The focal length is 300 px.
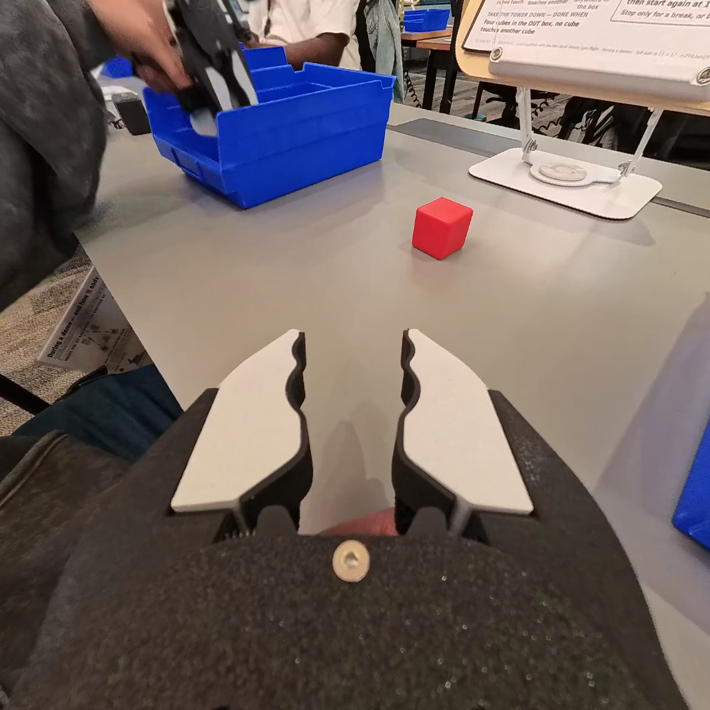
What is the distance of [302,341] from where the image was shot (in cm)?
12.1

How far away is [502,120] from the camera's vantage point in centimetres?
248.3

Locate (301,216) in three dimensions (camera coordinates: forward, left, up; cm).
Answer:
(37.8, 6.7, 17.6)

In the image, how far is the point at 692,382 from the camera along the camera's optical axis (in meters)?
0.210

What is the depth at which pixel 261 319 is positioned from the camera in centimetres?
25.7

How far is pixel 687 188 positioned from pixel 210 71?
0.632 metres

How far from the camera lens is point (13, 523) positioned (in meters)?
0.233

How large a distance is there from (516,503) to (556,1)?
49.6 centimetres

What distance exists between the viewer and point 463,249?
32.3cm

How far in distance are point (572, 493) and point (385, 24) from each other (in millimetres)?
1624

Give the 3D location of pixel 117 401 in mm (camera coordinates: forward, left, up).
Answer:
(352, 281, -55)

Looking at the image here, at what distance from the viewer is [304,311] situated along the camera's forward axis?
0.263m

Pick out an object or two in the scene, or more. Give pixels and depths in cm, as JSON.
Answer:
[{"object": "red cube", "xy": [442, 227], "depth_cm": 28.5}]

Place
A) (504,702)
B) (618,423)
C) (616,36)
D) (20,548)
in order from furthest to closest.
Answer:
(616,36), (20,548), (618,423), (504,702)

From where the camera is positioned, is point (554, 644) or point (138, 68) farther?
point (138, 68)

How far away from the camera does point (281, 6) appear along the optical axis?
3.313 ft

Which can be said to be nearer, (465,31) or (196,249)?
(196,249)

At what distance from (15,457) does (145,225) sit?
0.278m
